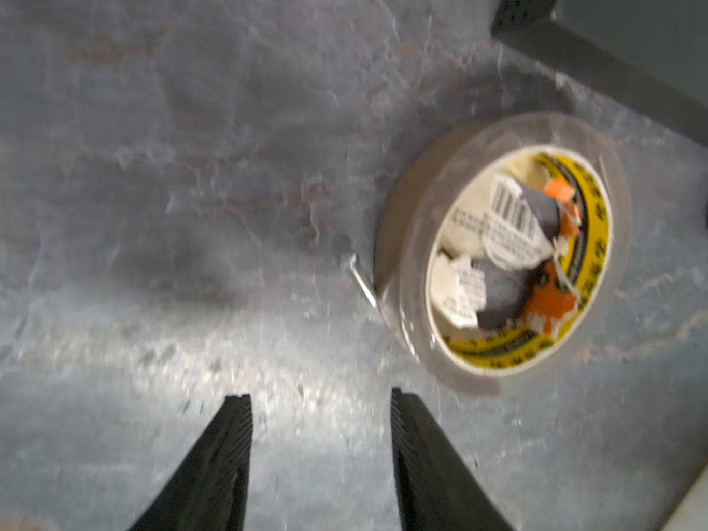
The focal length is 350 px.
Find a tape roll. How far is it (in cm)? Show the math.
Location: (510, 358)
Opposite edges: (503, 120), (503, 393)
Apparent size = 393 - 120 = 273 px
True size ≈ 9.7 cm
Depth = focal length × true size / apparent size = 350 × 9.7 / 273 = 12.4 cm
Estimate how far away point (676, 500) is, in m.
0.224
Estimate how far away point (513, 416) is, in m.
0.167
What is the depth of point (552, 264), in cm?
13.9
